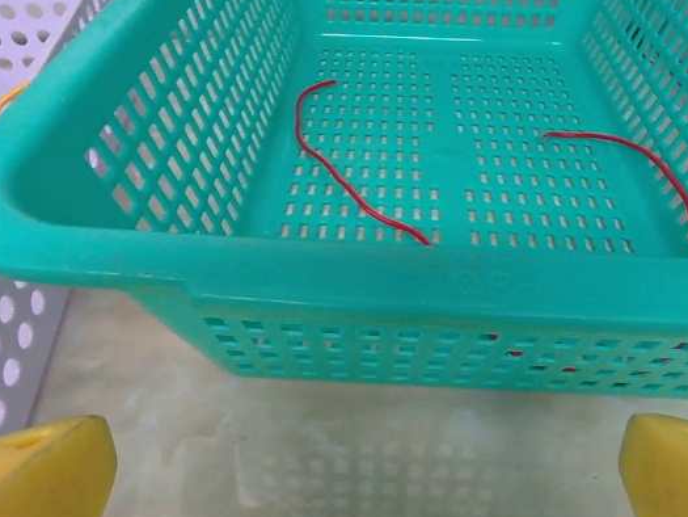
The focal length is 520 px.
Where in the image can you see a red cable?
[332, 169]

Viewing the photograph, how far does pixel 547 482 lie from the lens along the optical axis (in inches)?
6.66

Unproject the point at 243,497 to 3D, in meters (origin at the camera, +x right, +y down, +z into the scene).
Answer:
(-0.032, 0.077, 0.169)

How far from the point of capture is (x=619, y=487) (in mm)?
167

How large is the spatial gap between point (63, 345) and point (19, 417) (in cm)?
3.1

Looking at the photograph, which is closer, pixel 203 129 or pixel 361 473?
pixel 361 473

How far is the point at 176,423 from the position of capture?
187 millimetres

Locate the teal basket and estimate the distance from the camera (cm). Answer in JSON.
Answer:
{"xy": [405, 273], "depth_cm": 9.5}

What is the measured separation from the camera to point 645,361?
0.145 meters

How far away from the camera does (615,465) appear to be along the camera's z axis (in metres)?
0.172

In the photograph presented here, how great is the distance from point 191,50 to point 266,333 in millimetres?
127

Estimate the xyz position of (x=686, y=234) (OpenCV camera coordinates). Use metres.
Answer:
(0.154, -0.011, 0.223)

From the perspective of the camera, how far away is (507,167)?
0.275m

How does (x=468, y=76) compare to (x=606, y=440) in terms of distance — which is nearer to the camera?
(x=606, y=440)

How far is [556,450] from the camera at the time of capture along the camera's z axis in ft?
0.577

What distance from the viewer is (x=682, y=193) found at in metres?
0.225

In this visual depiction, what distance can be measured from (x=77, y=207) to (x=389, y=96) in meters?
0.232

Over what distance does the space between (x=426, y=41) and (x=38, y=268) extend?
0.339m

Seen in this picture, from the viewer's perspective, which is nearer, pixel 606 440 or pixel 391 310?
pixel 391 310
